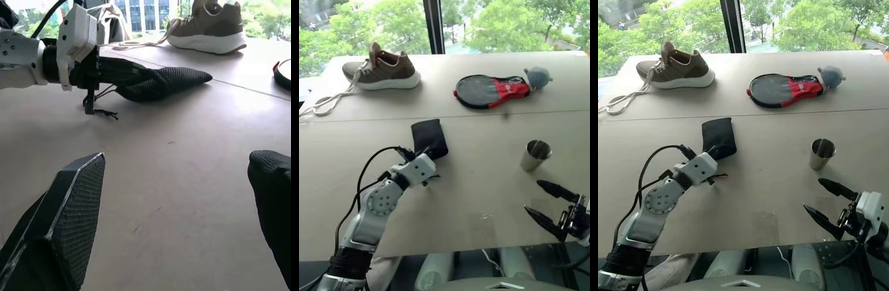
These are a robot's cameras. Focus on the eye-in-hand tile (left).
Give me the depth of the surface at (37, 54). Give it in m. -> 0.304 metres.
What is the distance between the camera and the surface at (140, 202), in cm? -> 19.9 centimetres.
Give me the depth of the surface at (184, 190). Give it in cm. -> 20.6 centimetres.
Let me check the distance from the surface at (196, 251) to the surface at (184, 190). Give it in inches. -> 2.3 inches.
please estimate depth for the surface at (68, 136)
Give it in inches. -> 11.8 inches.
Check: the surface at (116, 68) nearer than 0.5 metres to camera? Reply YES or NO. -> YES.
